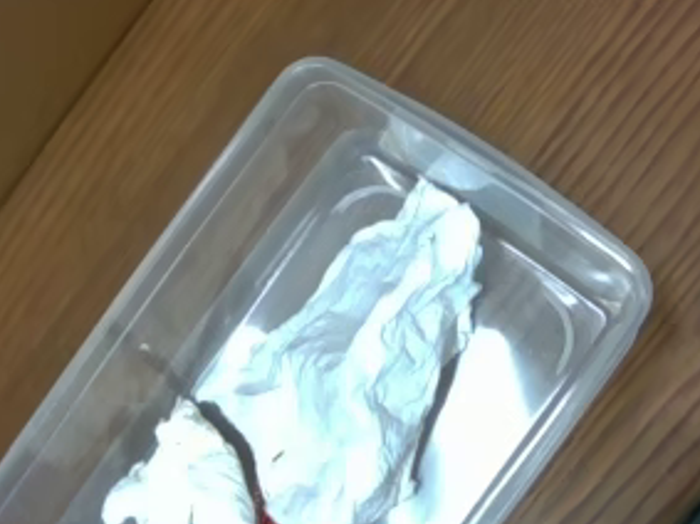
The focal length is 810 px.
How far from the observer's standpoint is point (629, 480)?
379 mm

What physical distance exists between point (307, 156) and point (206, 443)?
16.2 cm

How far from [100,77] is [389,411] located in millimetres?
298

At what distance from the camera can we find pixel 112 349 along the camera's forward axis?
15.26 inches

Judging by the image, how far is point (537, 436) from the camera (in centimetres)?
38.9

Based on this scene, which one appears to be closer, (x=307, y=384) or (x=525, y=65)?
(x=307, y=384)

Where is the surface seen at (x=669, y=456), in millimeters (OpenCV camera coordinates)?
(150, 92, 376)

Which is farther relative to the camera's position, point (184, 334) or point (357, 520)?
point (184, 334)

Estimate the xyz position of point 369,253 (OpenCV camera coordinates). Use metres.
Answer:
(0.010, -0.004, 0.423)

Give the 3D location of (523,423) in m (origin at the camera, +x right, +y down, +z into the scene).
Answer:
(0.086, 0.081, 0.398)

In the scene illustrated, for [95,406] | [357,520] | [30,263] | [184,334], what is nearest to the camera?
[357,520]

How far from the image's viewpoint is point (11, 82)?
0.478 meters

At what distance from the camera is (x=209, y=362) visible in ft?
1.475

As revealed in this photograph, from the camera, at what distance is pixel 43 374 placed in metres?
0.487

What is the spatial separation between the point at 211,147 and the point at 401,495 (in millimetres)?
234

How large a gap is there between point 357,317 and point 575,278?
108 millimetres

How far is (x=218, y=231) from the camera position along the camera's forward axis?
0.409m

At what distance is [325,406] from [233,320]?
0.311ft

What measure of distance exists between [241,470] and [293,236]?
5.18 inches

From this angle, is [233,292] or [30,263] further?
[30,263]

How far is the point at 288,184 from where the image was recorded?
0.439m

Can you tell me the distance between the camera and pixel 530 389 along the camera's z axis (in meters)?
0.400

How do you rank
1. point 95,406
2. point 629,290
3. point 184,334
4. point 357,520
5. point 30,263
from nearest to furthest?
1. point 629,290
2. point 357,520
3. point 95,406
4. point 184,334
5. point 30,263
